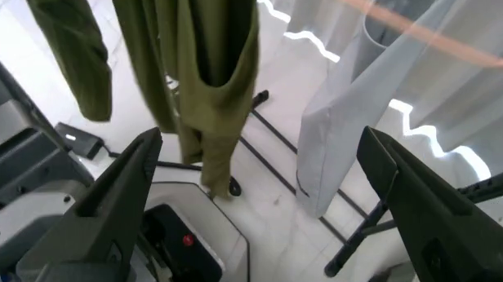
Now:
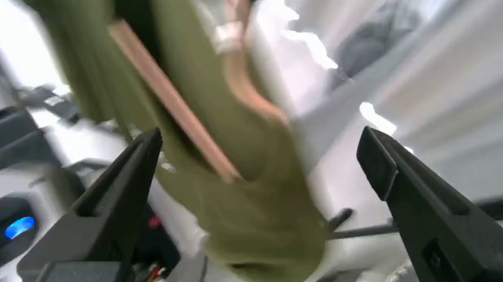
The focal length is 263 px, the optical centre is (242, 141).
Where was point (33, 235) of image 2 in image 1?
hidden
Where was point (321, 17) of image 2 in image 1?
[317, 14]
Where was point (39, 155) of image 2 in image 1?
[68, 170]
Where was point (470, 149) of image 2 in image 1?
out of view
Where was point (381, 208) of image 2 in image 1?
hidden
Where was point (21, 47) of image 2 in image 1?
[34, 92]
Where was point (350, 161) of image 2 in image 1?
hidden
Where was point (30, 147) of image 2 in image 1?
[58, 164]
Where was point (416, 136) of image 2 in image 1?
[439, 113]
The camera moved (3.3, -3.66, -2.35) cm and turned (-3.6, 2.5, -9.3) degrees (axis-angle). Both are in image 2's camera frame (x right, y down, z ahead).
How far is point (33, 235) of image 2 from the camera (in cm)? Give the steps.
Same point in image 1: hidden, so can't triangulate
Depth ~ 29.0 cm
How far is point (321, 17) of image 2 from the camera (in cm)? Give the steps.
Same point in image 1: (317, 14)
Lens distortion: small
Without the rotation = (317, 14) rotated by (3.6, -2.5, 9.3) degrees = (328, 8)
Shift in y = 8 - 17 = -9 px, too small to triangulate
Depth ~ 139.5 cm
